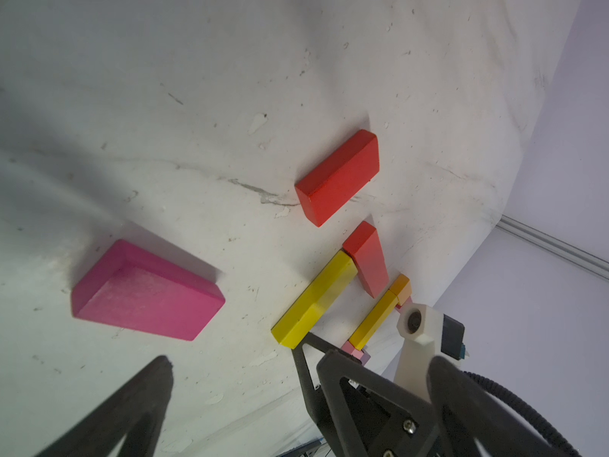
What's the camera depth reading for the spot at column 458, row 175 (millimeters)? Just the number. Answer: 338
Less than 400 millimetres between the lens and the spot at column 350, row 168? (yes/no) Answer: yes
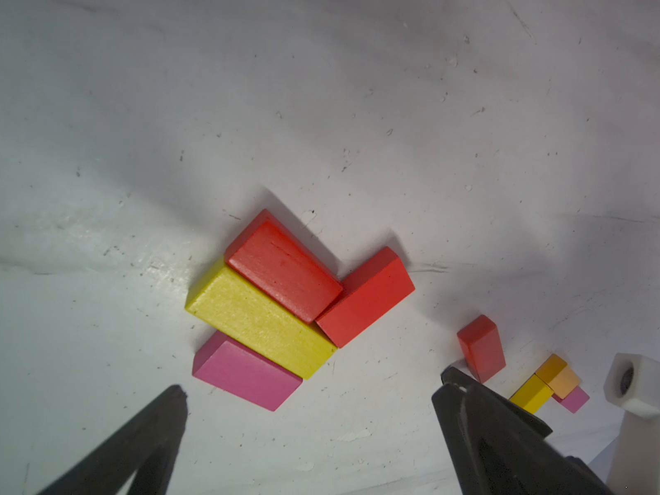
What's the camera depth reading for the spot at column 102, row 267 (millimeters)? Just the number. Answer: 127
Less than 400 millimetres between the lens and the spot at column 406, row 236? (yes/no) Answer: yes
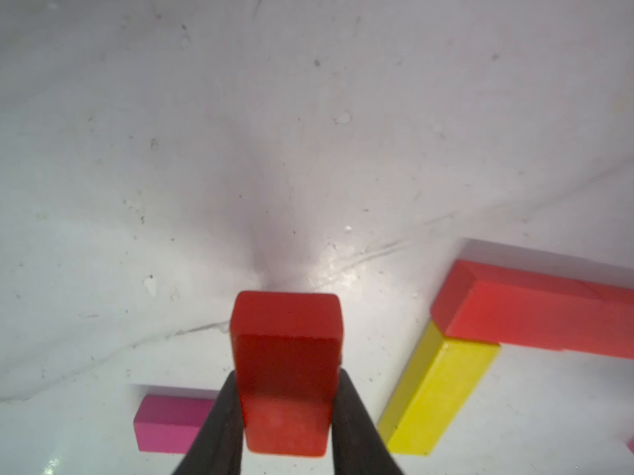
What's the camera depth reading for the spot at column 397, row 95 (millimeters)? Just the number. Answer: 93
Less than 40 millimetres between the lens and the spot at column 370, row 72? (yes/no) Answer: no
